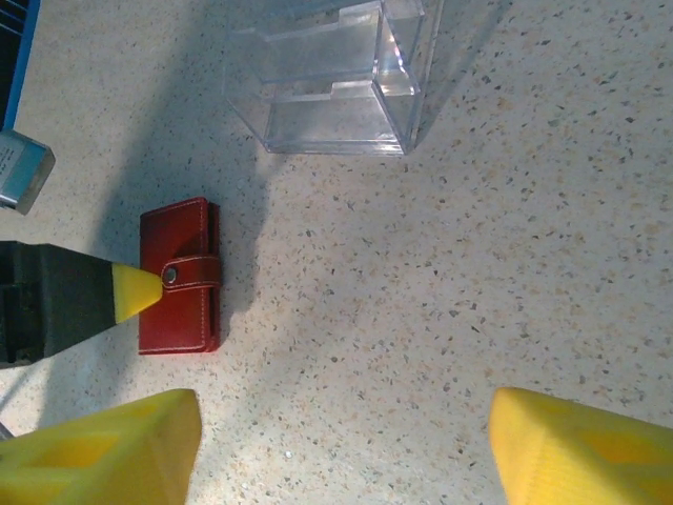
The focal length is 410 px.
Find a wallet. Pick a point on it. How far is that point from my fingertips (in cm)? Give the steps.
Where the fingertips would meet: at (344, 409), depth ≈ 9.3 cm
Wallet: at (181, 231), depth ≈ 28.3 cm
Ahead = object depth - fingertip depth = 28.3 - 9.3 = 19.0 cm
Right of the fingertips ≈ -10.9 cm
Down from the fingertips ≈ -5.2 cm
Distance = sqrt(ahead^2 + right^2 + down^2) = sqrt(19.0^2 + (-10.9)^2 + (-5.2)^2) = 22.5 cm
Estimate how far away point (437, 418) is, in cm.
19.0
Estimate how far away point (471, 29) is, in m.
0.205
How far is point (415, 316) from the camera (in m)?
0.203
